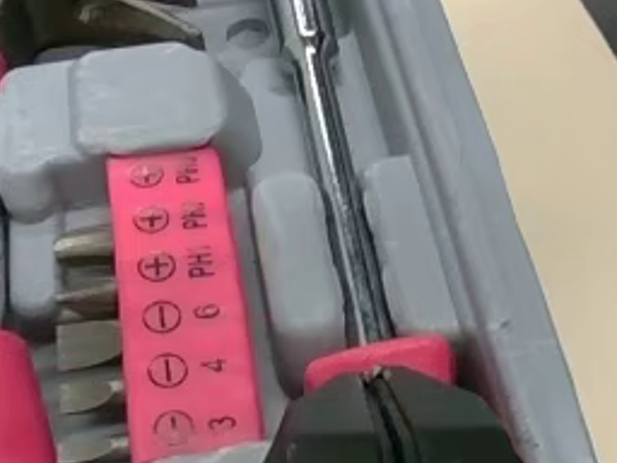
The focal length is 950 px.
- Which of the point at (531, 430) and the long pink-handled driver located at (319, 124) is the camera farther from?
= long pink-handled driver located at (319, 124)
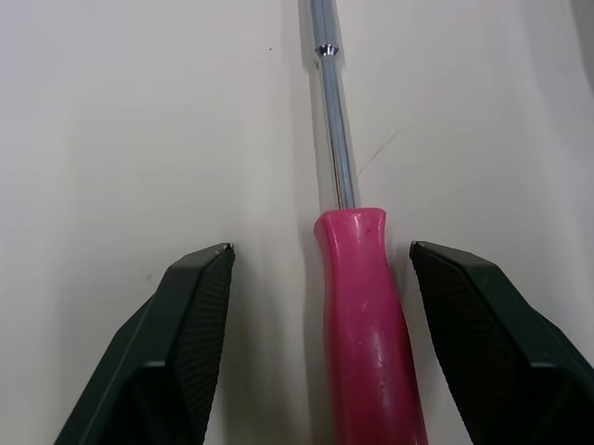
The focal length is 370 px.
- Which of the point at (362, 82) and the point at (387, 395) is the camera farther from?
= point at (362, 82)
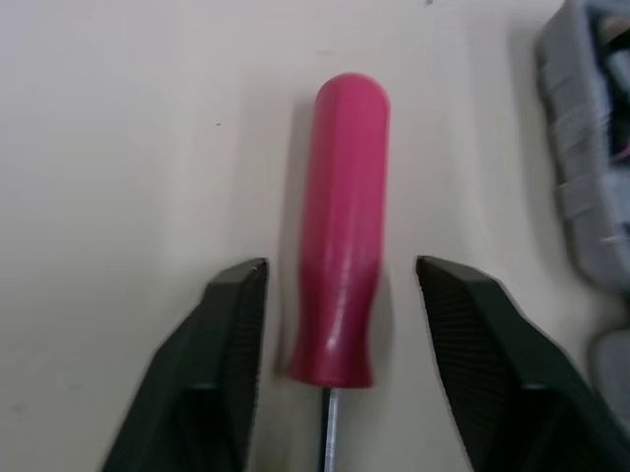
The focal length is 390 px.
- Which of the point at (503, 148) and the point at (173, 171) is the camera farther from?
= point at (503, 148)
